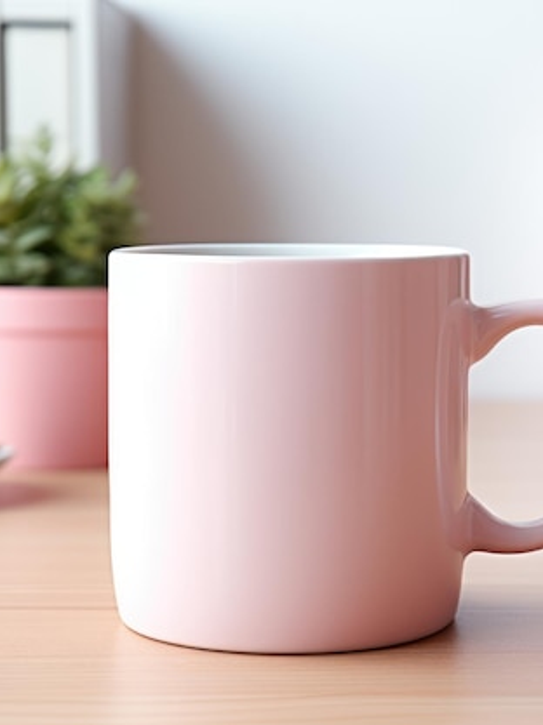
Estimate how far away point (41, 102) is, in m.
1.335
